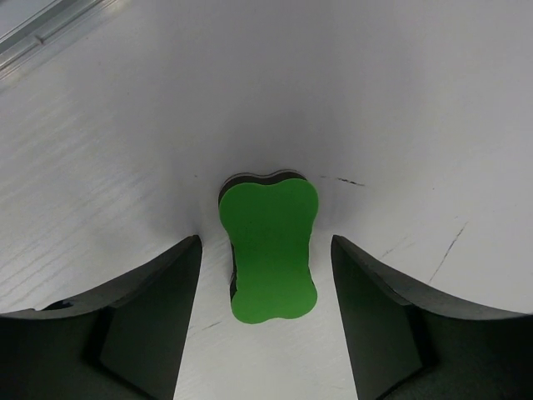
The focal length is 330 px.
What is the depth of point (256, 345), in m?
0.192
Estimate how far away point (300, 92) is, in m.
0.141
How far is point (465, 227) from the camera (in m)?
0.175
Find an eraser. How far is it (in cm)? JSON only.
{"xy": [271, 245], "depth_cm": 14.4}
